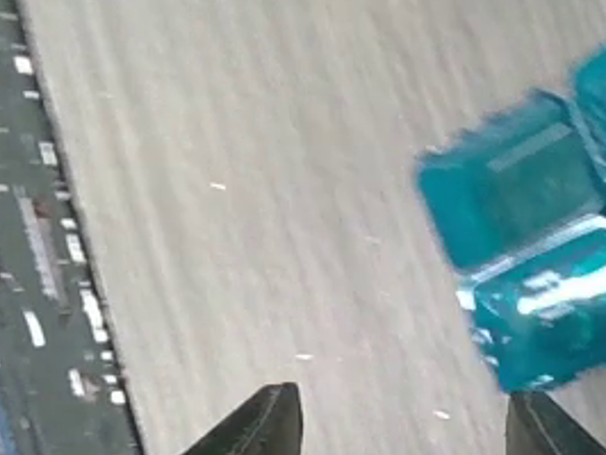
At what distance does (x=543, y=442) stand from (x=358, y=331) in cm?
12.8

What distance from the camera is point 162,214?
0.906 ft

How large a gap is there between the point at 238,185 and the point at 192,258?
2.8cm

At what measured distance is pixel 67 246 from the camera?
30.1cm

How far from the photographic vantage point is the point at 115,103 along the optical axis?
28.7 cm

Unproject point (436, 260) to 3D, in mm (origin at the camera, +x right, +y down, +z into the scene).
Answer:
(33, 8, 222)

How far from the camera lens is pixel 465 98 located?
216mm

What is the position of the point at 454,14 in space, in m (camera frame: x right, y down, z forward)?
(0.037, -0.051, 0.217)

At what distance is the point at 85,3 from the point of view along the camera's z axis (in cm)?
29.2

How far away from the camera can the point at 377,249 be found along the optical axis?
232mm

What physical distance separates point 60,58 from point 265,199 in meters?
0.093

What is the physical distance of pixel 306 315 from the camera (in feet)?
0.808

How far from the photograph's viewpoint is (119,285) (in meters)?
0.288

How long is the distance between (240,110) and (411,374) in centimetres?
8.8

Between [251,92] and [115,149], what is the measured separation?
0.056m

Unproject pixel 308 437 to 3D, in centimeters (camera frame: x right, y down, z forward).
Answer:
(0.2, 5.9, 24.7)

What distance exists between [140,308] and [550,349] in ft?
0.474

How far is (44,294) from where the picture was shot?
30.9cm
